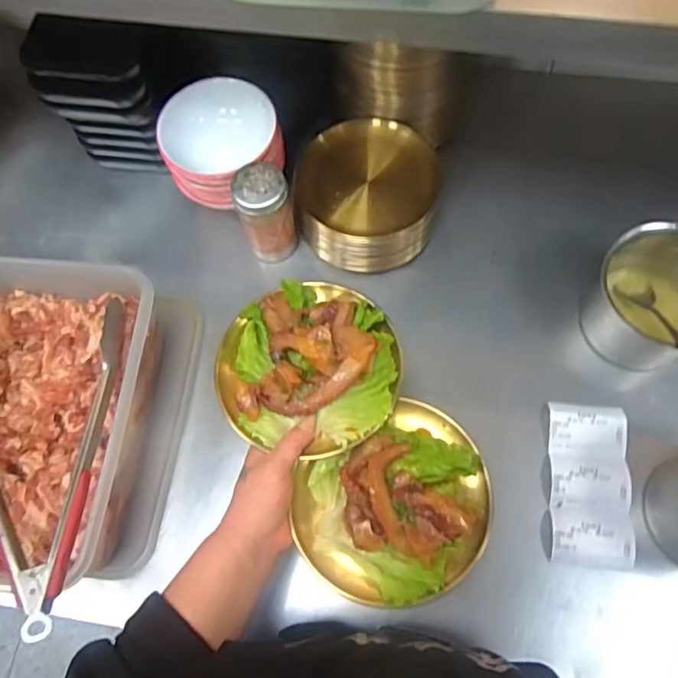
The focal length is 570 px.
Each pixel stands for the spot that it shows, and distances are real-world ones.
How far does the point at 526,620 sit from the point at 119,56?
731 mm

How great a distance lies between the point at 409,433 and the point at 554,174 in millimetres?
531

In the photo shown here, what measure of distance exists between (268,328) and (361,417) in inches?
4.85

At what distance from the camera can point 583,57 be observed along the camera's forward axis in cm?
76.7

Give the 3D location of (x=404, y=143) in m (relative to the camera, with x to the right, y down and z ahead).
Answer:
(0.073, -0.219, 0.640)

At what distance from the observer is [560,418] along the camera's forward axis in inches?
23.74

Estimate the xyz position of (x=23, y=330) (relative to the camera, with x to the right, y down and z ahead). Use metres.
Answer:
(-0.344, -0.010, 0.623)

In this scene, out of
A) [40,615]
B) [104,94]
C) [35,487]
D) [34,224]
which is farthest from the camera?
[34,224]

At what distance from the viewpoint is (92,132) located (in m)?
0.704

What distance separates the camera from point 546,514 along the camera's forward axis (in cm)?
57.4

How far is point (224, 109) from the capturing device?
0.654 m

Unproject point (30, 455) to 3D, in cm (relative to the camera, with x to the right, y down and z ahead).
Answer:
(-30.5, 11.5, 56.4)

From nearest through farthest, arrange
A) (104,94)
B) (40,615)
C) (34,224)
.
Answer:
(40,615) → (104,94) → (34,224)

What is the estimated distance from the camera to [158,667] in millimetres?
360

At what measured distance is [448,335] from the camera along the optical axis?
686mm

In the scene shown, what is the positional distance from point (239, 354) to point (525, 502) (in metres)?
0.328

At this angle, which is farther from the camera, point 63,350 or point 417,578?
point 63,350

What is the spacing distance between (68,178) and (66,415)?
1.152ft

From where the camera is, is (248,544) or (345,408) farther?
(345,408)

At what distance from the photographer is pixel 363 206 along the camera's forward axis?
0.692 metres

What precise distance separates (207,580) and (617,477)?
1.349 ft

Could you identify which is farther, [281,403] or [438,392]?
[438,392]

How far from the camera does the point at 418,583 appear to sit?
447mm
